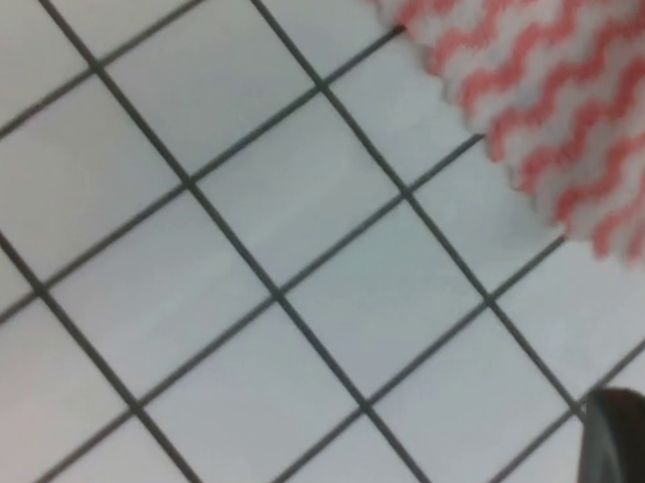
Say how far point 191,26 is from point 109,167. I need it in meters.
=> ~0.048 meters
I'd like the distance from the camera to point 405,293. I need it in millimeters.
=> ~228 millimeters
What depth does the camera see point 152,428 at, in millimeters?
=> ~216 millimeters
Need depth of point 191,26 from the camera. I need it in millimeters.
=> ~232 millimeters
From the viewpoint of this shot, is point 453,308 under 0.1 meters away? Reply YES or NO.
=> NO
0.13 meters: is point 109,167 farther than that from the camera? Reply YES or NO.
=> YES
